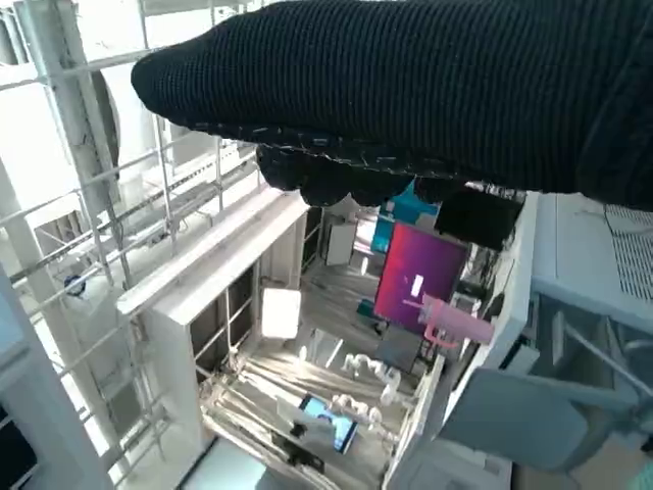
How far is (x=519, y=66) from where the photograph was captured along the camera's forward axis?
0.06 m
